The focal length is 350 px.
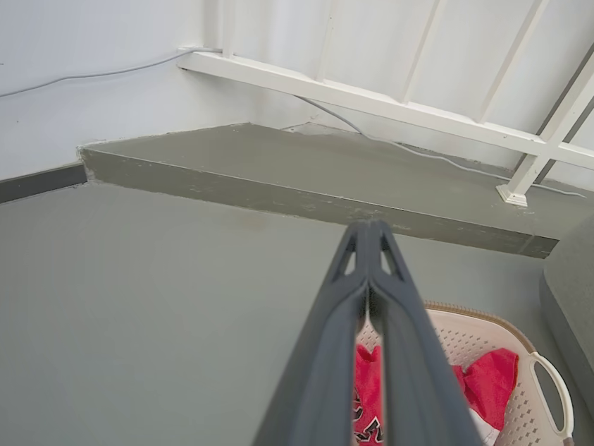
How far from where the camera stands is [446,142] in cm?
99.2

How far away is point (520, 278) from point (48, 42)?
40.17 inches

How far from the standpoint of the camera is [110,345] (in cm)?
53.7

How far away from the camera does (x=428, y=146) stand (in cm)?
100.8

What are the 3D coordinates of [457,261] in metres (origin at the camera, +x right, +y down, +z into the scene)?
(0.374, 0.091, 0.762)

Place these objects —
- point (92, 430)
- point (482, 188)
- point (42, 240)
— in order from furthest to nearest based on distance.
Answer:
point (482, 188), point (42, 240), point (92, 430)

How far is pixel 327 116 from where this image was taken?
3.225ft

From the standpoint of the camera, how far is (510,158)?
3.224 ft

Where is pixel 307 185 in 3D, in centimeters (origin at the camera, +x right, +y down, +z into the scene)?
(2.4, -8.2, 76.0)

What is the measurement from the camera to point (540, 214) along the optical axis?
2.761ft

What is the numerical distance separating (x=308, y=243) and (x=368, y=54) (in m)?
0.554

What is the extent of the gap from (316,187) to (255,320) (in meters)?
0.313

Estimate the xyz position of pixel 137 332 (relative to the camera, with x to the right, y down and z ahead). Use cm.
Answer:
(-23.4, 16.2, 55.7)

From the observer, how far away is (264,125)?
94.6 cm

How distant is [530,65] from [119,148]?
1046 mm

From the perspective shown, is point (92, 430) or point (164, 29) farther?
point (164, 29)

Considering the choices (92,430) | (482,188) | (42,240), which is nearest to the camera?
(92,430)

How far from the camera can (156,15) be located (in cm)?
63.7

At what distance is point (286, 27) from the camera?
0.808 meters

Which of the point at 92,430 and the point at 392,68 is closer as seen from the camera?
the point at 92,430

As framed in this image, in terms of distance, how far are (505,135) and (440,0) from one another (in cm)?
34.6

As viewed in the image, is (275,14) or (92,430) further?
(275,14)

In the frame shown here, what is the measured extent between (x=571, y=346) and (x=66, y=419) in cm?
76.2
